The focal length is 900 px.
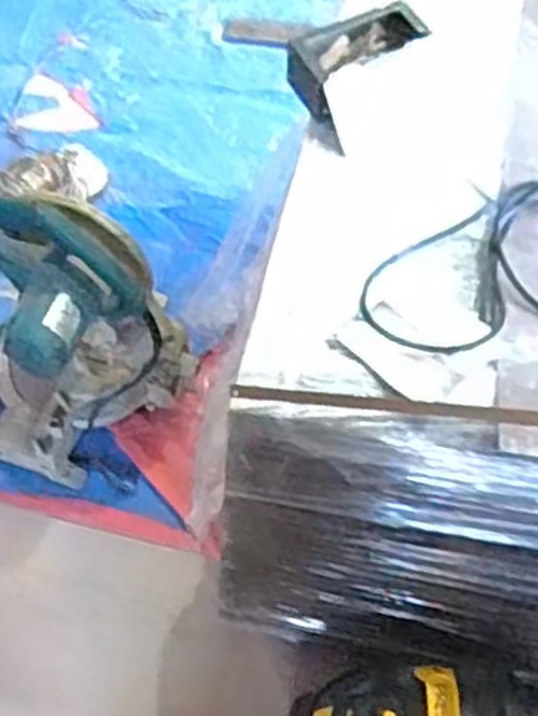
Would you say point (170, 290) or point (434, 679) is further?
point (170, 290)

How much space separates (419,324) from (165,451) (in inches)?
32.44

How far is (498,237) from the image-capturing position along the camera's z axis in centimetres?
104.1

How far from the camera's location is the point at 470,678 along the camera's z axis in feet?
3.753

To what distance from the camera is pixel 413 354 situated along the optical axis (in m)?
0.887

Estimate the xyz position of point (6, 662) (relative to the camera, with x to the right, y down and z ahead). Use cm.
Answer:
(-46.6, 53.5, 149.3)

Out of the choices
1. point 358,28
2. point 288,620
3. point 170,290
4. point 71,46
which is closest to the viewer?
point 358,28

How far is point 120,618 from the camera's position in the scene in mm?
1491

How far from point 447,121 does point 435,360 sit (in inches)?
14.07

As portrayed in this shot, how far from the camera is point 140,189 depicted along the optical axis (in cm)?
213.7

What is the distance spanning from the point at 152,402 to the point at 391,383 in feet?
2.813

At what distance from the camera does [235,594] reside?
1281 millimetres

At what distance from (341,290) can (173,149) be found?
1.326 metres

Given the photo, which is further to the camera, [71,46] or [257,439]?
[71,46]

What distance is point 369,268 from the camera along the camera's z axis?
0.953 metres

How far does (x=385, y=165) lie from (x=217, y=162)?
1178 mm

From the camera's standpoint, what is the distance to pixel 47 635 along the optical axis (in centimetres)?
150.5

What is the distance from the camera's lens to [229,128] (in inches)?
88.14

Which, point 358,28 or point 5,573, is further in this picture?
point 5,573

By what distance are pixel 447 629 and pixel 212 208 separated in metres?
1.235

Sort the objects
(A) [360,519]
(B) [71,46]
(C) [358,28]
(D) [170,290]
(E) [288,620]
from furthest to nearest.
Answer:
(B) [71,46] → (D) [170,290] → (E) [288,620] → (C) [358,28] → (A) [360,519]

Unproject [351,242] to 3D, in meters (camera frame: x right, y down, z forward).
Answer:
(0.081, -0.111, 0.973)

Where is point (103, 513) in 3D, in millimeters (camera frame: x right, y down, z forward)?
(-299, 279, 1592)
